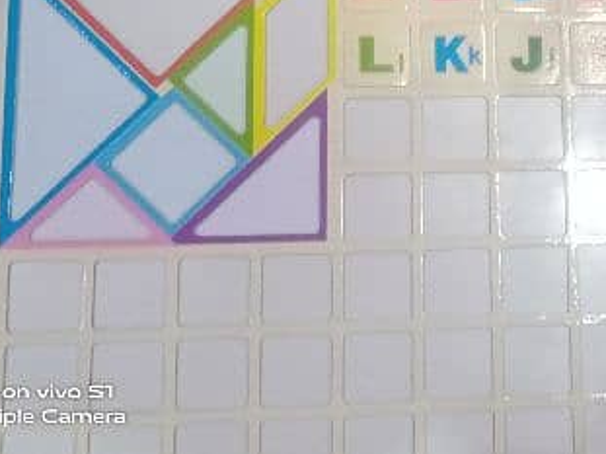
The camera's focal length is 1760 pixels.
depth of the tangram puzzle diagram
Options: 286 millimeters | 583 millimeters | 1188 millimeters
583 millimeters
